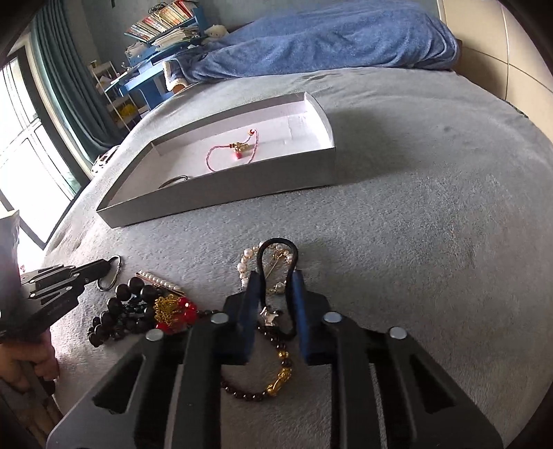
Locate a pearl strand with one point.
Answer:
(243, 264)

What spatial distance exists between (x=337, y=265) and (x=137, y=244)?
201 mm

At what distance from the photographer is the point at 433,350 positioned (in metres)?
0.077

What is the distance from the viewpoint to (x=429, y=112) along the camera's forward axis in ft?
0.822

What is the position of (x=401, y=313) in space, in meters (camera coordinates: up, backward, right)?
(-0.050, -0.099, 0.073)

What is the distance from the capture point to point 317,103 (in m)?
0.228

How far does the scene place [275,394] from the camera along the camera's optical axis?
0.087 meters

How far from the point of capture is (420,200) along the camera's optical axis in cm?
14.6

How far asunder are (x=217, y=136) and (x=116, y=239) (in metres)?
0.222

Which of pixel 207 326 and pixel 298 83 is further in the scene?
pixel 298 83

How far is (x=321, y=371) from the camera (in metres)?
0.091

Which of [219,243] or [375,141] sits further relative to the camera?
[375,141]

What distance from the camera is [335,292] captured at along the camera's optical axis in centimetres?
12.0

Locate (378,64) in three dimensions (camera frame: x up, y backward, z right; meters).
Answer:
(0.628, -0.567, 0.407)

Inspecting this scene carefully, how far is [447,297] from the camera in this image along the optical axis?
0.093 m

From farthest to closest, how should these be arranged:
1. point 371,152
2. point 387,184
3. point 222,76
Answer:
point 222,76
point 371,152
point 387,184

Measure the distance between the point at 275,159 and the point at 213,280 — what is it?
0.103 metres

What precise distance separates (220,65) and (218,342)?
106.7 cm
